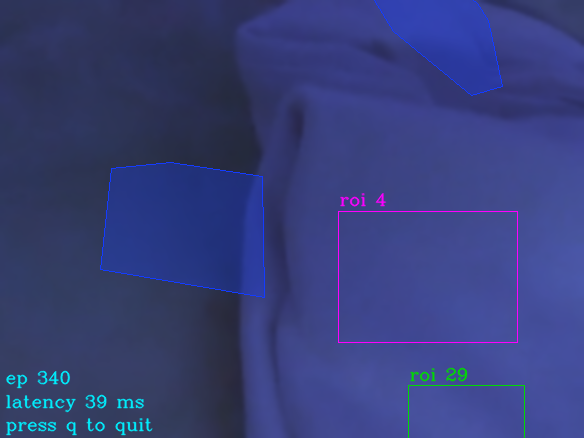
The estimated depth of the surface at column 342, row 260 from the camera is 0.159m.
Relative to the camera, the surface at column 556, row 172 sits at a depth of 0.168m.
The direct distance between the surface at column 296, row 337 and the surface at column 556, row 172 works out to 0.061m.
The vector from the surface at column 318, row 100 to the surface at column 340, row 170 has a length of 0.013m.
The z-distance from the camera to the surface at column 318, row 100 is 0.156m.
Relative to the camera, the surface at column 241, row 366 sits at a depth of 0.181m.
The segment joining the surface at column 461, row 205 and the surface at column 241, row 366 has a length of 0.057m.
